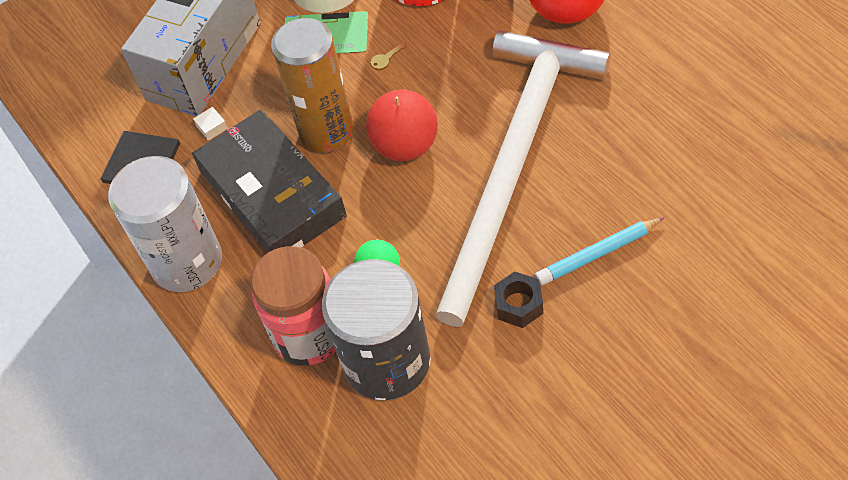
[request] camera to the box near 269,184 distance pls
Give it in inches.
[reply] 40.5
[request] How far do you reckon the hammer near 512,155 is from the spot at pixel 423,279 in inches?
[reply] 5.5
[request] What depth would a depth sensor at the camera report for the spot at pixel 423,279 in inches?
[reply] 39.3
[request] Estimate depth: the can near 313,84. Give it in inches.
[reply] 39.2
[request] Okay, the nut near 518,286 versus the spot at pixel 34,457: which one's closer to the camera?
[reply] nut near 518,286
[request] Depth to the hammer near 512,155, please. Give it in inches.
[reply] 40.5
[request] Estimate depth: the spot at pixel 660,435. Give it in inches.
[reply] 35.6
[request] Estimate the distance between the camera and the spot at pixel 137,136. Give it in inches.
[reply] 43.6
